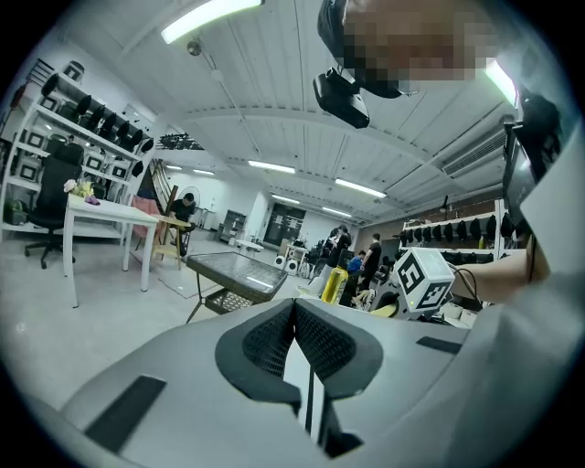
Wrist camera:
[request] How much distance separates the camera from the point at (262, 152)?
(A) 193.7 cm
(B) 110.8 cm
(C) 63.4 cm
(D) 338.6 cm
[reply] D
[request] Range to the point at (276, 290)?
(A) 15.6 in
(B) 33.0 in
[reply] B
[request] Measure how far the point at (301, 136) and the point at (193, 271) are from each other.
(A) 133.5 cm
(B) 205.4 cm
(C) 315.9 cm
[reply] C
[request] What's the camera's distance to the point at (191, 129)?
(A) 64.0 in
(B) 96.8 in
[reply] B
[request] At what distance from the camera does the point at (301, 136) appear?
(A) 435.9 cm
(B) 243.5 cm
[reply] B
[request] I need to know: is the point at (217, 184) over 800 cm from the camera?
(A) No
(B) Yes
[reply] A
